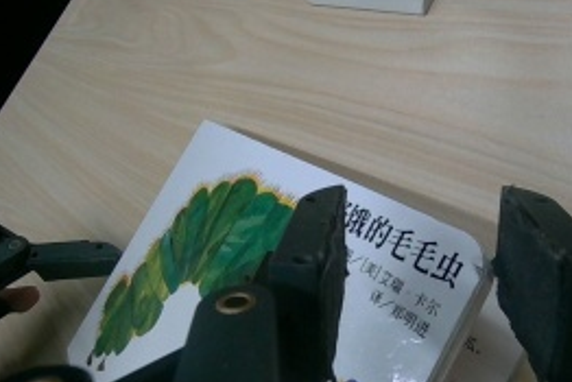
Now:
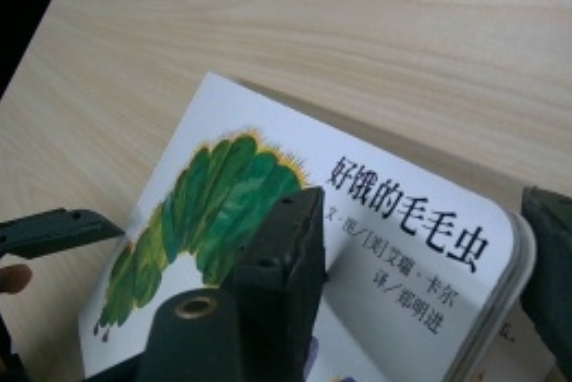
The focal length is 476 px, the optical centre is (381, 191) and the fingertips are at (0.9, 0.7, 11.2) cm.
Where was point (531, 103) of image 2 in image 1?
[465, 152]
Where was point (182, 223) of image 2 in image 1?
[183, 257]
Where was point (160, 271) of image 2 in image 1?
[161, 301]
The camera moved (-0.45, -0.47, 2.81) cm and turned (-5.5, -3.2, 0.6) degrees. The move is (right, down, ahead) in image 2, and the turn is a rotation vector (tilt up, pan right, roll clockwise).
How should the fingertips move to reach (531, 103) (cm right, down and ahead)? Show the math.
Match in image 1: (465, 152)
Lens distortion: small
Corrected for the turn = (465, 152) rotated by (5.5, 3.2, -0.6) degrees = (493, 104)
Parallax in x = 493 - 531 = -38 px
Pixels from centre = 493 - 381 = 112 px
Depth = (focal length * move right - pixels from centre * move ahead) / parallax = (476 * (-0.45) - 112 * 2.81) / (-38) = (-214.2 - 314.72) / (-38) = -528.92 / (-38) = 13.9 cm
Right of the camera = (x - centre x) * depth / focal length = (531 - 381) * 13.9 / 476 = 4.4 cm
Down from the camera = (y - centre y) * depth / focal length = (103 - 191) * 13.9 / 476 = -2.6 cm
Offset = (right, down, depth) - fingertips = (4.4, -2.6, 13.9) - (0.9, 0.7, 11.2) = (3.5, -3.3, 2.7) cm
Would the fingertips close on that exact spot? no
